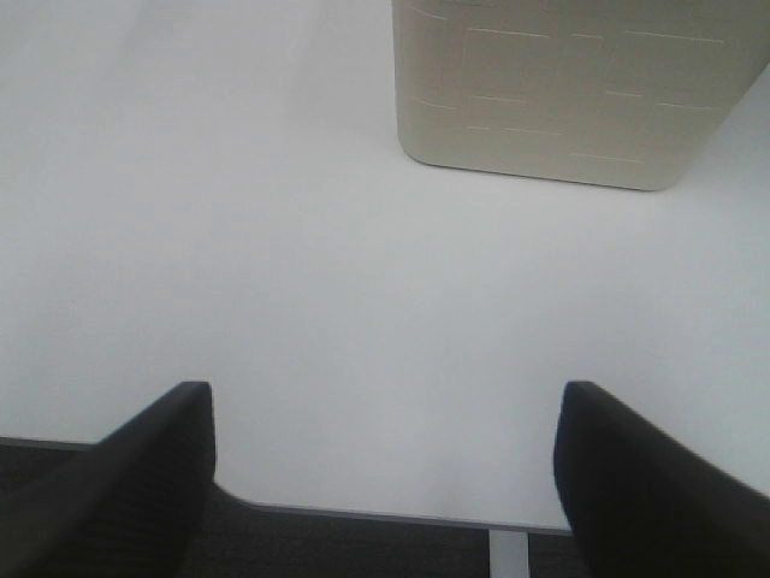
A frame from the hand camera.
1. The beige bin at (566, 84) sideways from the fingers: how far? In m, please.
right: 0.113 meters
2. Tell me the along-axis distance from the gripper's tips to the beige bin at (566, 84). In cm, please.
27.2 centimeters
